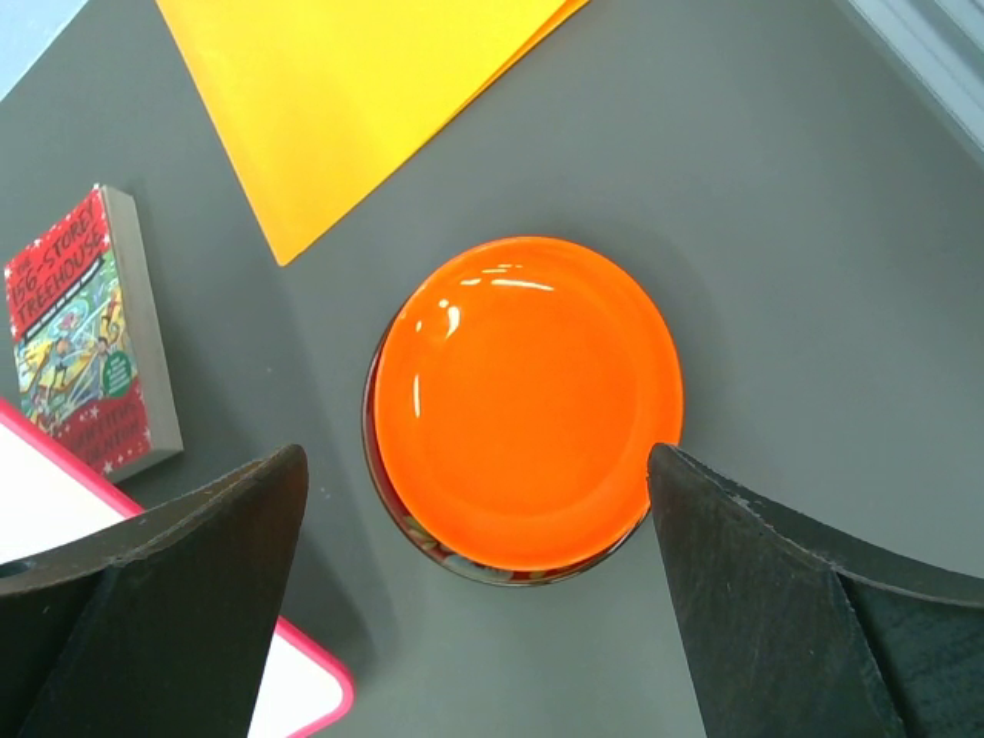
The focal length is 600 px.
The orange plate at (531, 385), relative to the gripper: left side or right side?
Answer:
right
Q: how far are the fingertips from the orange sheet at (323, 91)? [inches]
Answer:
12
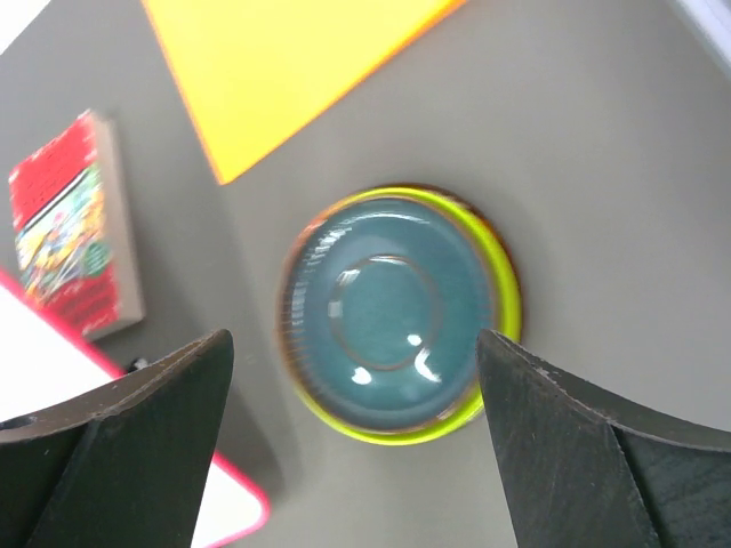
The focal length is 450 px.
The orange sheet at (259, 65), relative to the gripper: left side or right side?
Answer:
left
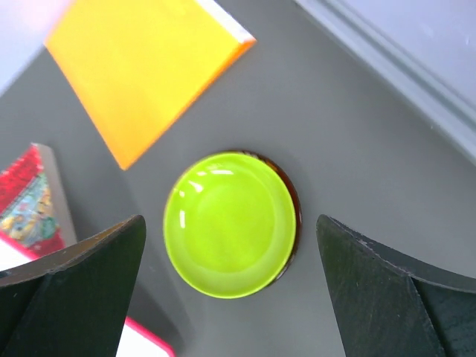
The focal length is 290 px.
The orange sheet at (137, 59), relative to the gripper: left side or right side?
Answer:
left
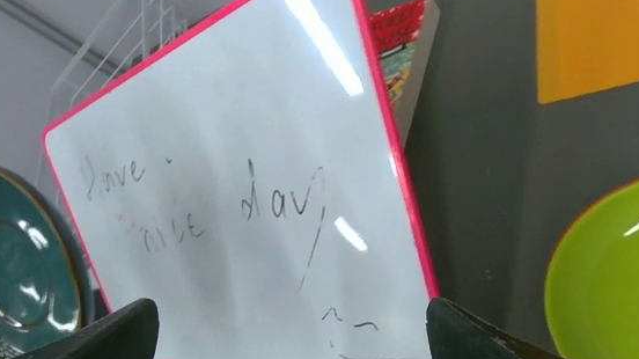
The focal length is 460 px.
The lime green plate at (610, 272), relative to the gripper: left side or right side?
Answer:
right
